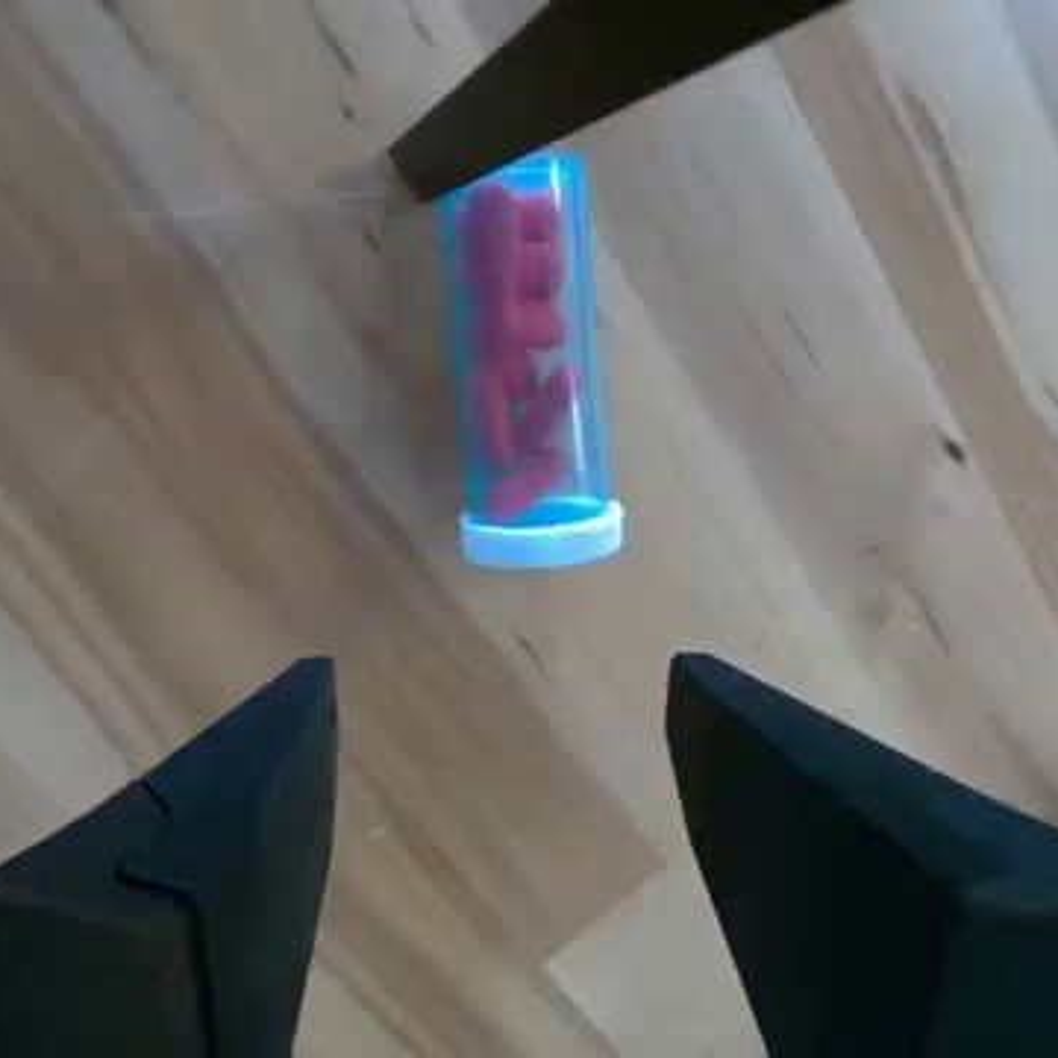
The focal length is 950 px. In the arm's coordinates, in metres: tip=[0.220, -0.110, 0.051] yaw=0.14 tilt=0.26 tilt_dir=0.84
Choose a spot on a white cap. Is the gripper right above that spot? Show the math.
White cap: at (562, 545)
Spot straight below the gripper: (417, 573)
Offset right in the picture: about 0.021 m
Offset up in the picture: about 0.007 m
Picture right, in the arm's axes = (cos(yaw), sin(yaw)) = (cos(0.14), sin(0.14)) = (0.990, 0.140)
Picture up, in the arm's axes = (-sin(yaw), cos(yaw)) = (-0.140, 0.990)
Move = offset right * picture right + offset up * picture up = 0.021 * (0.990, 0.140) + 0.007 * (-0.140, 0.990) = (0.020, 0.010) m
Target = tip + move = (0.220, -0.110) + (0.020, 0.010) = (0.240, -0.100) m
Length of the move = sqrt(0.020^2 + 0.010^2) = 0.022 m
Lined up (within 0.02 m)? 0.022 >= 0.02, so no
